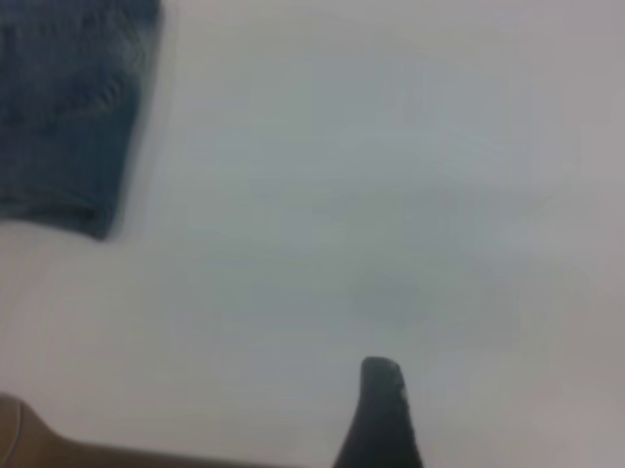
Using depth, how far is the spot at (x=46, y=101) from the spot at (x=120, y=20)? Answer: Approx. 10.3 centimeters
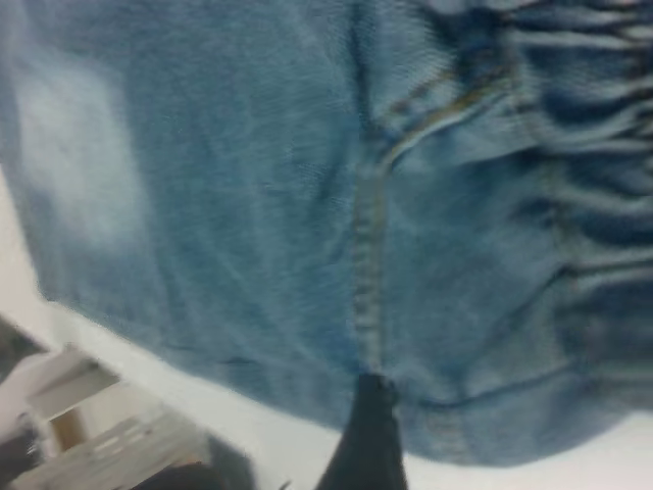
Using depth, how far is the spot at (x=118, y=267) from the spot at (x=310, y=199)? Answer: Approx. 19.8 centimeters
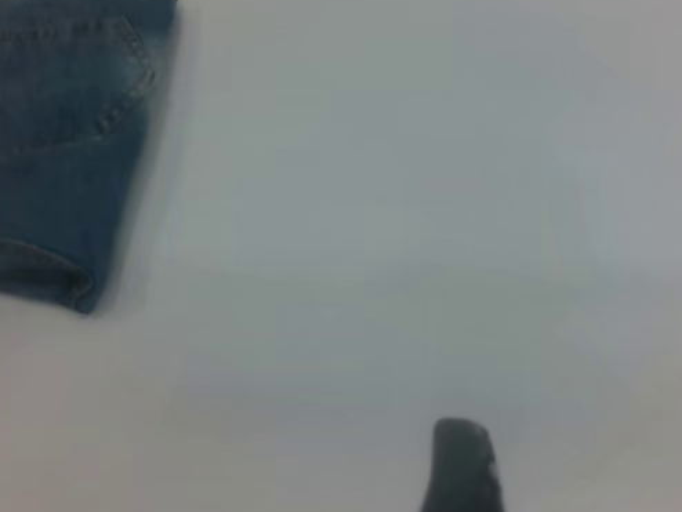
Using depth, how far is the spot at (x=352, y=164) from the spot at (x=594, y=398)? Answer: Approx. 20.6 centimeters
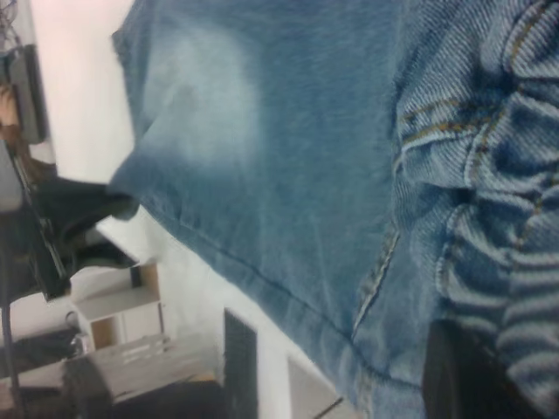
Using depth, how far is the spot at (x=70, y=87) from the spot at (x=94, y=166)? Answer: Approx. 12.1 centimeters
